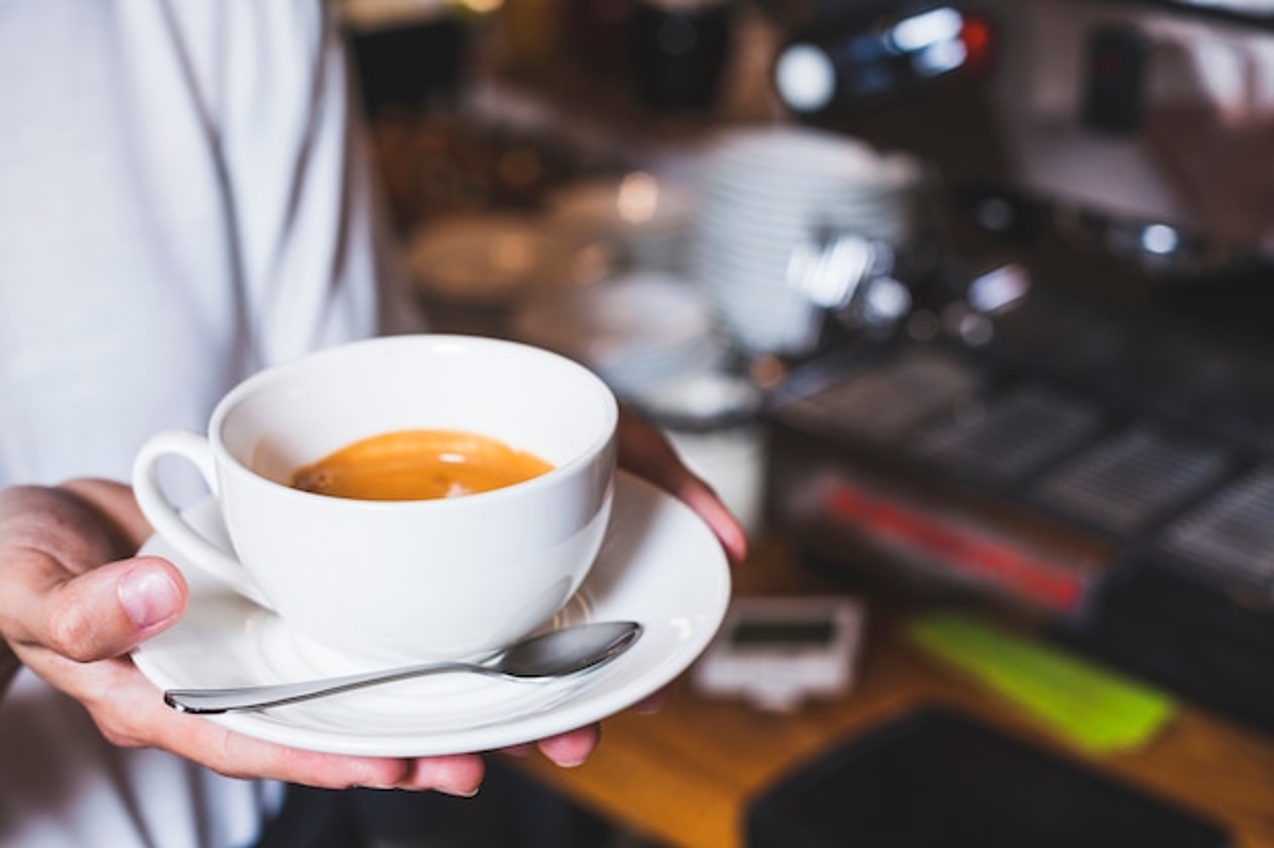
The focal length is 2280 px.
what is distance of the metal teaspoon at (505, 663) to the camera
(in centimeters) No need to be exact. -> about 60 centimeters
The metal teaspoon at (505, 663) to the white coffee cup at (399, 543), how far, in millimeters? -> about 55 millimeters
